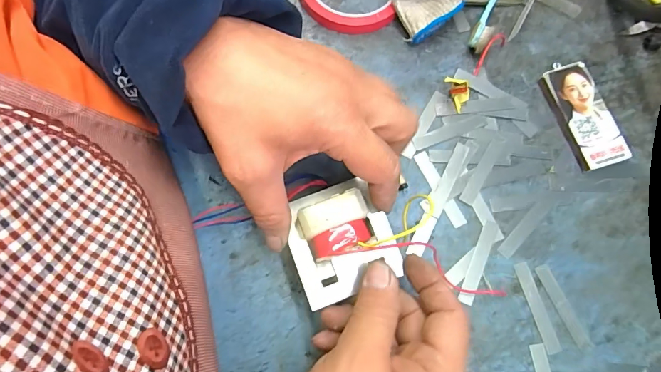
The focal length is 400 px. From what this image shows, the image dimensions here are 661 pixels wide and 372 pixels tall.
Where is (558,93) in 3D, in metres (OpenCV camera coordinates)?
(0.191, -0.077, 0.336)

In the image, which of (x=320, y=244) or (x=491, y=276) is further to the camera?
(x=491, y=276)

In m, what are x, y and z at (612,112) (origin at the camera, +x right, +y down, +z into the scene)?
(0.240, -0.063, 0.343)

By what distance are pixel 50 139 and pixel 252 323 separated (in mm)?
176

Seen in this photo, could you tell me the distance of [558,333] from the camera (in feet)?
0.962

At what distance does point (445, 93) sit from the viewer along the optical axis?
0.344 m

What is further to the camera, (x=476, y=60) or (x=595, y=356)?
(x=476, y=60)

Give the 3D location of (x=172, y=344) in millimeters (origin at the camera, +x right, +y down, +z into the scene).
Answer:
(-71, 71, 180)

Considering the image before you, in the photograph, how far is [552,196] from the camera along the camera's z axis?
323 millimetres

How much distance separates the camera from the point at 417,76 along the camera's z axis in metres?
0.352

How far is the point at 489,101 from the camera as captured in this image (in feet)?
1.126

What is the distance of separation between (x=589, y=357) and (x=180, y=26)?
34.1cm

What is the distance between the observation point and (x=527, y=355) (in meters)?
0.288

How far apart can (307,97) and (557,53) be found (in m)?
0.268

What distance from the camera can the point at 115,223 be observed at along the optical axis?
0.622ft

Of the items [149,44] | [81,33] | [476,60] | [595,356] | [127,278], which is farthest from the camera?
[476,60]

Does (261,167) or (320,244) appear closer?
(261,167)

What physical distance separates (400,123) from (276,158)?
7.9 centimetres

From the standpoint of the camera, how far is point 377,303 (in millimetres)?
227

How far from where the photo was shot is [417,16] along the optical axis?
342 mm

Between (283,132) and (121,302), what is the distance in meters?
0.109

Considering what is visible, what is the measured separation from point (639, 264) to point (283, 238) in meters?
0.275

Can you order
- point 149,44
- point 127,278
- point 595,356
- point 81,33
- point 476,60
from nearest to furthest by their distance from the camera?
point 127,278 → point 149,44 → point 81,33 → point 595,356 → point 476,60
